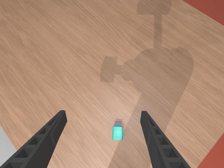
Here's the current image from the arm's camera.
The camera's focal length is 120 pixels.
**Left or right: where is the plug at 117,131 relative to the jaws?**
Right

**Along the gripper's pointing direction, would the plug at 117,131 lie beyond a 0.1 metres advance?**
No

